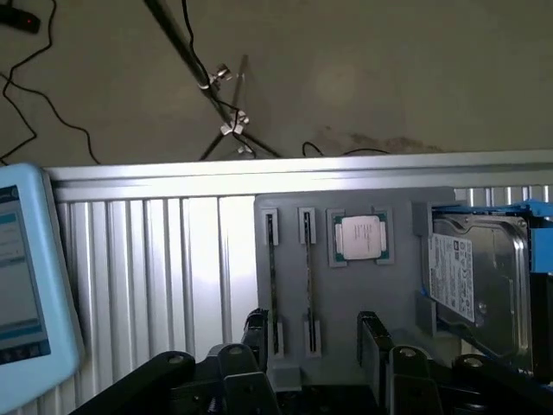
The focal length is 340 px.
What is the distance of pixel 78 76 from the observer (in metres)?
1.193

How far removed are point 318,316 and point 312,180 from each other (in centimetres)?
13.8

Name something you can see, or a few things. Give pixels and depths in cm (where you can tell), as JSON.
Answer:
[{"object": "blue bracket", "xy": [542, 251]}, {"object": "ribbed table", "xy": [174, 260], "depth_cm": 34.9}, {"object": "grey holder", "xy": [397, 286], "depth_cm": 34.3}, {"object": "silver processor chip", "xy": [362, 236], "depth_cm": 32.9}, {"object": "light-blue tablet", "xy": [26, 286], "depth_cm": 31.2}]

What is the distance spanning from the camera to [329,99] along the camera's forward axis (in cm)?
117.9

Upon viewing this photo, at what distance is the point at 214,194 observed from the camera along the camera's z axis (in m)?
0.348

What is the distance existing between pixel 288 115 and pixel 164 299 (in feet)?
3.089

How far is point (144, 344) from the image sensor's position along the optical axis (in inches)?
13.72

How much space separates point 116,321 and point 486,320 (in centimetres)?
33.3

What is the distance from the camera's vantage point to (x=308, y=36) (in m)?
1.178

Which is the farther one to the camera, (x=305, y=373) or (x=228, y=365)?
(x=305, y=373)

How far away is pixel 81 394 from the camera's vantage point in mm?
348

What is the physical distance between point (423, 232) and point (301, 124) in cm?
91.9

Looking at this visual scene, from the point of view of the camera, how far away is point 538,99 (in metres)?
1.181

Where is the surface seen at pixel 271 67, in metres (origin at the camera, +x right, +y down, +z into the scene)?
(-0.015, -0.500, 1.176)

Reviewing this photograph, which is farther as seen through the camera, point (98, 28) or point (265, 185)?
point (98, 28)

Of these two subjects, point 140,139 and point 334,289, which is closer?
point 334,289

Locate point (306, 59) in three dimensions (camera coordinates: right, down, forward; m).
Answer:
(0.105, -0.528, 1.178)

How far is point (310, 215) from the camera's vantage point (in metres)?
0.323
